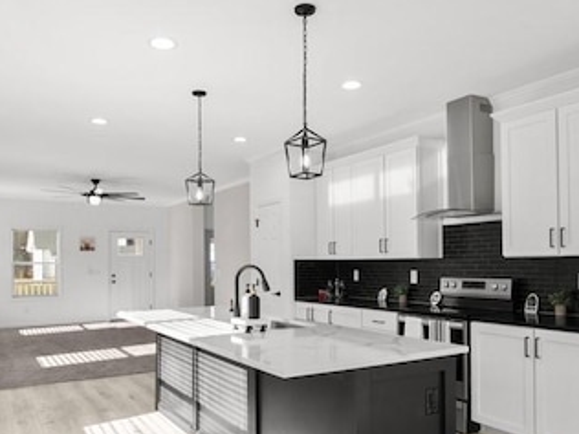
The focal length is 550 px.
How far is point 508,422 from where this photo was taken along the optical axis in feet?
12.4

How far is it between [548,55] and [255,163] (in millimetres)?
4026

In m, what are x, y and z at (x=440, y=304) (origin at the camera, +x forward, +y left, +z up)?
(4.93, -1.38, -0.81)

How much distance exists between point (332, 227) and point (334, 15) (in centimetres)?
318

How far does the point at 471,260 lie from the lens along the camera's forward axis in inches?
191

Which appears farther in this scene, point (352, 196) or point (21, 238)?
point (21, 238)

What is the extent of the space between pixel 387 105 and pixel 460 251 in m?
1.47

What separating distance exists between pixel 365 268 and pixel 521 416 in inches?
106

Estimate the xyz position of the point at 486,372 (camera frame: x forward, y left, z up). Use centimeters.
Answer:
(395, -146, -116)

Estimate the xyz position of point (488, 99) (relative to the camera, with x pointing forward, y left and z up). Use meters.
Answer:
(4.65, -1.66, 0.96)

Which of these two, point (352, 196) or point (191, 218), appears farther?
point (191, 218)

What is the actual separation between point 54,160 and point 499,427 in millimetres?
6181

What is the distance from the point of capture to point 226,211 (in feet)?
31.8

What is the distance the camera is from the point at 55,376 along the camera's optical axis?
6.17 metres

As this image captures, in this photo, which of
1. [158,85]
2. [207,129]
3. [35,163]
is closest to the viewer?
[158,85]

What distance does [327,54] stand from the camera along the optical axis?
3694 mm

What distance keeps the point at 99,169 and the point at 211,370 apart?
513cm

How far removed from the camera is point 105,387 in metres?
5.65

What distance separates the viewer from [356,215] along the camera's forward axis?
571 centimetres

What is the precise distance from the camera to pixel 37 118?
5.27 metres

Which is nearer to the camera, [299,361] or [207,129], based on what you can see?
[299,361]

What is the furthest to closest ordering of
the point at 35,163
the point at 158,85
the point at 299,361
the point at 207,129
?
1. the point at 35,163
2. the point at 207,129
3. the point at 158,85
4. the point at 299,361

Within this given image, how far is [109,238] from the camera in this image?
11971mm
